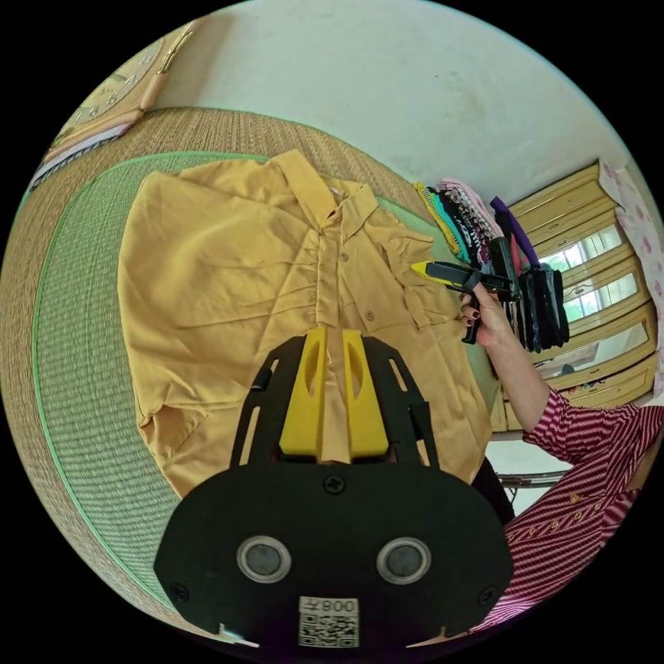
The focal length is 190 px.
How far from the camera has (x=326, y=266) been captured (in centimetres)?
24.0

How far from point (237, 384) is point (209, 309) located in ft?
0.233

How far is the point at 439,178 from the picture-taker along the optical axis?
614mm

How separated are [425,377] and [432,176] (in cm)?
86.2

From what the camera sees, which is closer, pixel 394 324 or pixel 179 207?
pixel 179 207

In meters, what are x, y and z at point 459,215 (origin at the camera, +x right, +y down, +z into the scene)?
(0.497, -0.488, 0.589)

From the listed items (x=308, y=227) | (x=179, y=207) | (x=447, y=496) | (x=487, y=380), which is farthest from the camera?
(x=487, y=380)

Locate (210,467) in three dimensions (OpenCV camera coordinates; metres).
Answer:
(-0.098, 0.102, 0.116)

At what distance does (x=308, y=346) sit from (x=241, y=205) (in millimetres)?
209

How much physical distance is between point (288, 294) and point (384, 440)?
6.76 inches

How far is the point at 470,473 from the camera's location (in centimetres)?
27.9

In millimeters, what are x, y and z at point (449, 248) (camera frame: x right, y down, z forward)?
(437, -342, 624)

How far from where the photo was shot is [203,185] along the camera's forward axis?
0.165 m

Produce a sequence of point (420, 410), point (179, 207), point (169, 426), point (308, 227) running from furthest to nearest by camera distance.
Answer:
point (308, 227) > point (179, 207) > point (169, 426) > point (420, 410)

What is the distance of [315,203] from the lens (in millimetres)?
246

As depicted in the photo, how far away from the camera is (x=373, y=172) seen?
1.434 ft

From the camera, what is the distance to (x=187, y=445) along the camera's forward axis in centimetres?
11.2

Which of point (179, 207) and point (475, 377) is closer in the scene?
point (179, 207)

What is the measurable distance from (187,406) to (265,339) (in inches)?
3.53

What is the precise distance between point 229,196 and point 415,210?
58.2 cm

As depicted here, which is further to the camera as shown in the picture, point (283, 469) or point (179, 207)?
point (179, 207)

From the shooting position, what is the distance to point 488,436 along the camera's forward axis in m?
0.375

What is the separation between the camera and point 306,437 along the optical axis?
0.065 metres
